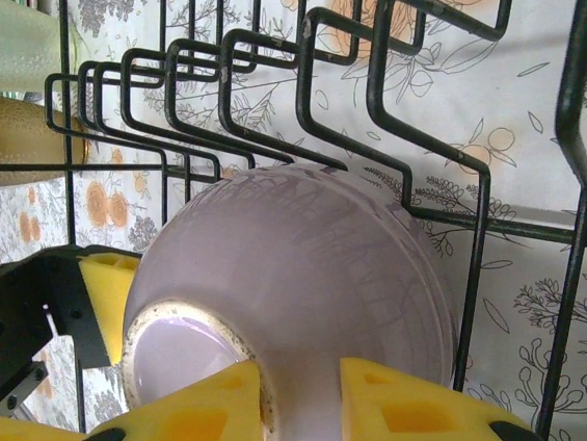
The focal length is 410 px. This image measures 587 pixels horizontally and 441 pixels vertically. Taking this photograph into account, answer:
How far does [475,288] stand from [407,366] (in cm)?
5.9

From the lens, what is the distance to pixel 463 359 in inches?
5.88

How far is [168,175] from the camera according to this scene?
0.904 ft

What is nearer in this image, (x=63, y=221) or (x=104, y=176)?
(x=104, y=176)

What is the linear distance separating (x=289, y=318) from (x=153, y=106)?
0.235 m

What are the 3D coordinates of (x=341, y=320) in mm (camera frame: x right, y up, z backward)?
(11, -24, -96)

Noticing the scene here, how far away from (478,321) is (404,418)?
94mm

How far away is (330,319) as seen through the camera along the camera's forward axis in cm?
9.5

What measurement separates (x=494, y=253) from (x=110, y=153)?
0.298 m

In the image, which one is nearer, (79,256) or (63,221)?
(79,256)

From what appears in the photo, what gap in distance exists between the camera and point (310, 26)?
0.096 metres

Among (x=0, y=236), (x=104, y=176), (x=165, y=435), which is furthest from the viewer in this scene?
(x=0, y=236)

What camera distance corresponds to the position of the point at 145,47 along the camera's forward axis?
0.282m

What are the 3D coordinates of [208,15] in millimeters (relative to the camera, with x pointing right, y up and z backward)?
(-49, 119, -235)

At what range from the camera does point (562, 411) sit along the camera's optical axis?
133 millimetres

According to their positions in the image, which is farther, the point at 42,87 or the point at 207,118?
the point at 42,87

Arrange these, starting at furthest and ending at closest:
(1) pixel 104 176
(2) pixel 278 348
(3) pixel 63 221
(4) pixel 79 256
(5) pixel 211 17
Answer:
(3) pixel 63 221
(1) pixel 104 176
(5) pixel 211 17
(4) pixel 79 256
(2) pixel 278 348

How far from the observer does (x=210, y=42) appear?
23.6cm

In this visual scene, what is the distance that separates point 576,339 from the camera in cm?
12.9

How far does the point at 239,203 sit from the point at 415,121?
85 mm

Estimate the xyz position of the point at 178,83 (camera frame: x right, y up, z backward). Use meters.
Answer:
(-0.073, 0.087, -0.260)

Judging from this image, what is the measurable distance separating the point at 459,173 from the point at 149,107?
222 mm

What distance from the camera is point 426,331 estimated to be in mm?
110
